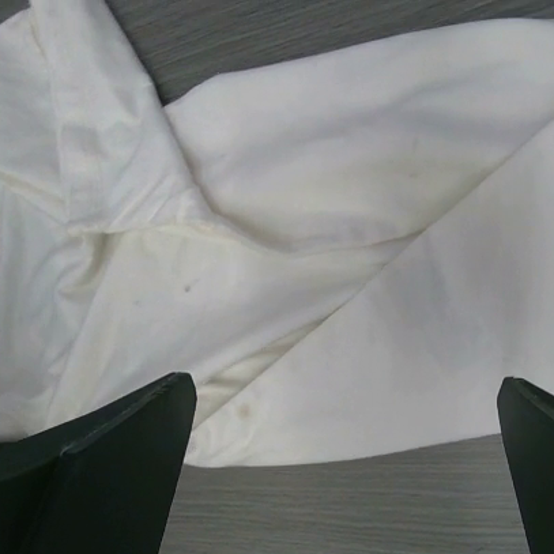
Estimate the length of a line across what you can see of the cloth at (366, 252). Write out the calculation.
Physical size ≈ 22.8 cm
Opposite edges: (366, 44), (366, 455)
Apparent size = 455 - 44 = 411 px
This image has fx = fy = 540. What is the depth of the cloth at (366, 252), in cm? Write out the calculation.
Depth = focal length × physical size / apparent size = 540 × 22.8 / 411 = 30.0 cm
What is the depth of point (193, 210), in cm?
33.3
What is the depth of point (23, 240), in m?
0.394
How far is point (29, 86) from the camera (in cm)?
37.4
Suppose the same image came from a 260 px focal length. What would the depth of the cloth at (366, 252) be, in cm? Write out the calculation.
Depth = focal length × physical size / apparent size = 260 × 22.8 / 411 = 14.4 cm
